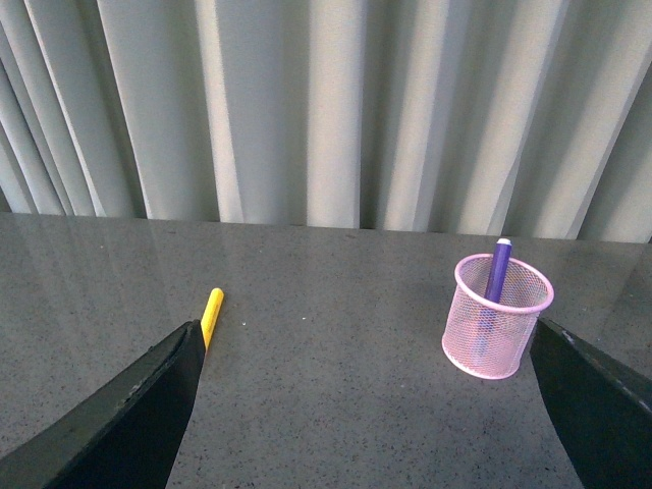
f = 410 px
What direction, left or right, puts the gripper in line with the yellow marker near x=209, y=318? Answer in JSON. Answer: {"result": "left"}
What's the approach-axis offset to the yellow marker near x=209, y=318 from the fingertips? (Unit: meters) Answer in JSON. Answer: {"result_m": 0.278}
